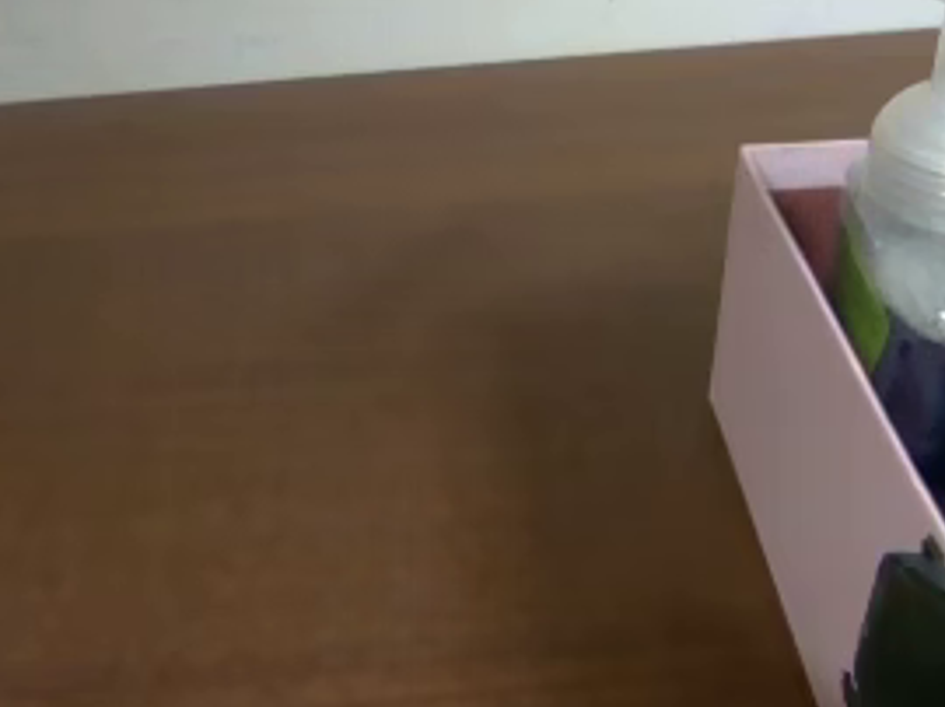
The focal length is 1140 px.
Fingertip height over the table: 176 mm
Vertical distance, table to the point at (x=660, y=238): 0 mm
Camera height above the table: 252 mm
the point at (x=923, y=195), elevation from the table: 117 mm
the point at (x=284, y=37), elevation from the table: 25 mm
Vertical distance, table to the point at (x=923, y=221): 112 mm
